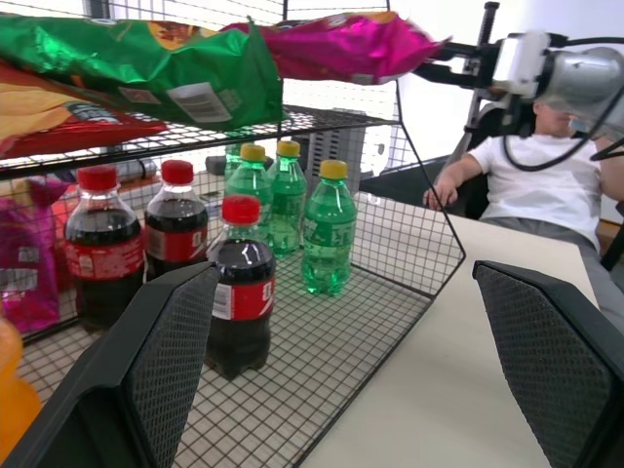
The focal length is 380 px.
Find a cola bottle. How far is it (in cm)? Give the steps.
Position in the image: (176, 214)
Edge pixels: (145, 221), (208, 218)
Size in pixels = sqrt((208 - 145)^2 + (221 - 218)^2) = 63 px
Physical size ≈ 5.5 cm
Depth = focal length * physical size / size in pixels = 380 * 5.5 / 63 = 33.2 cm
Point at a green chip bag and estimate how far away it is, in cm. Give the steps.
Position in the image: (185, 73)
Edge pixels: (26, 70), (277, 77)
Size in pixels = sqrt((277 - 26)^2 + (77 - 70)^2) = 251 px
Physical size ≈ 11.5 cm
Depth = focal length * physical size / size in pixels = 380 * 11.5 / 251 = 17.4 cm
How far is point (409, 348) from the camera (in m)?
0.378
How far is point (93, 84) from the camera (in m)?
0.167
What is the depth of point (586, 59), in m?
0.338
